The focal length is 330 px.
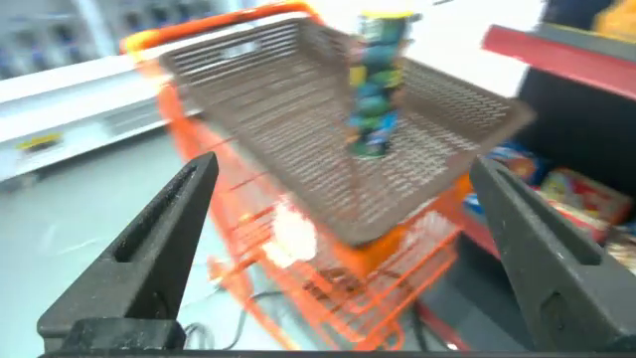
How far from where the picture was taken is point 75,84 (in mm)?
1305

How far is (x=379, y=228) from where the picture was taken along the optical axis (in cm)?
33.5

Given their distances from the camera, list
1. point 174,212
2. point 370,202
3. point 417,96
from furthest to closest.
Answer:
point 417,96, point 370,202, point 174,212

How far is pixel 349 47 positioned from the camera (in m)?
0.65

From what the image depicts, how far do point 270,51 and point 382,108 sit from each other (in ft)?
1.18

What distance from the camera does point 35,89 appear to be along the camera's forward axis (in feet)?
4.12

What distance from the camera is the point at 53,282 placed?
1.12 metres

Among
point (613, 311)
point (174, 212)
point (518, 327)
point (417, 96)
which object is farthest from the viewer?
point (518, 327)

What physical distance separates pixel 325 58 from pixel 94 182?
4.206 ft

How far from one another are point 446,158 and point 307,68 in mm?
364

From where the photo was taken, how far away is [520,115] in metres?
0.47

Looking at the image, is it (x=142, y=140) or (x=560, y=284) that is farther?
(x=142, y=140)

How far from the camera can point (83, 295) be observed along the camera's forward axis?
6.9 cm

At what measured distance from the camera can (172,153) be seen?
1546mm

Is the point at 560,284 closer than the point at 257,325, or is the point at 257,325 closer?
the point at 560,284

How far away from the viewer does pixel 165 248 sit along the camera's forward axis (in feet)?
0.28

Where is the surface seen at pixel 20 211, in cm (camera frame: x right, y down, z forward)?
(-123.2, 12.4, 135.7)

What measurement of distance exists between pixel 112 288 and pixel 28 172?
1.82 metres

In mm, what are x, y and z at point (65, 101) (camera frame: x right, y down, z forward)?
(-1025, -323, 1329)

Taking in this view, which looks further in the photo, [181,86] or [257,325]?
[257,325]

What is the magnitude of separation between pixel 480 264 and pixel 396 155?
798mm

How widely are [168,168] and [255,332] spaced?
85.8 centimetres

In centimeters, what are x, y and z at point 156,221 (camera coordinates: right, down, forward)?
(-4.5, 1.1, 9.3)
